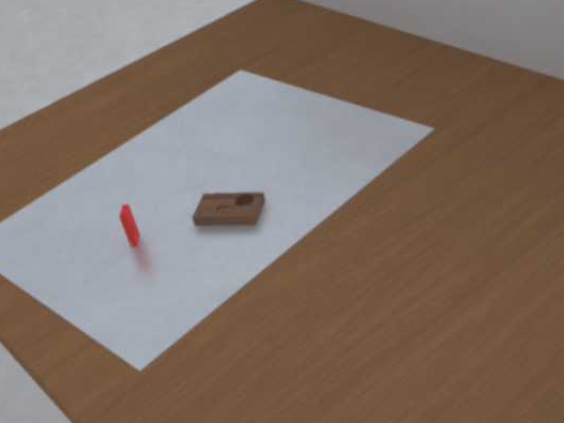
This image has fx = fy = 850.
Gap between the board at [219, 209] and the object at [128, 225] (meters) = 0.08
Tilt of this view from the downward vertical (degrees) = 54
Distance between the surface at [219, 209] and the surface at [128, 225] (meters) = 0.13
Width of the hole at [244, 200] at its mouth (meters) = 0.03
